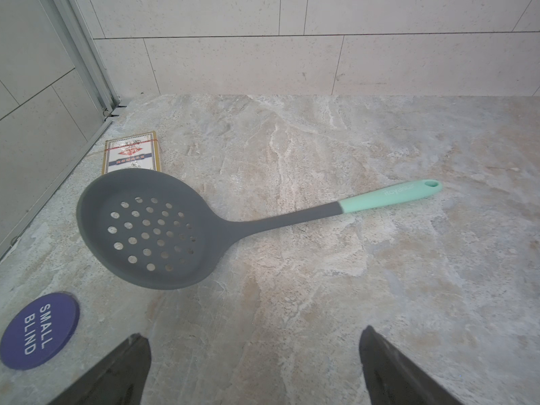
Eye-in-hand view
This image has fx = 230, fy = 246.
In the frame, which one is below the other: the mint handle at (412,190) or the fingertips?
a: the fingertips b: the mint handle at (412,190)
a
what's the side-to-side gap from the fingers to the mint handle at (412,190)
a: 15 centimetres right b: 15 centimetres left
a
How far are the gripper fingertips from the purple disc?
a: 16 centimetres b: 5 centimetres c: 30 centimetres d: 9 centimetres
a
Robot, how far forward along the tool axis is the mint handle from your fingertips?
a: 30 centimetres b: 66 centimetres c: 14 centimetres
c
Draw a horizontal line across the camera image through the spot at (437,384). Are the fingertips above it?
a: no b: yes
b
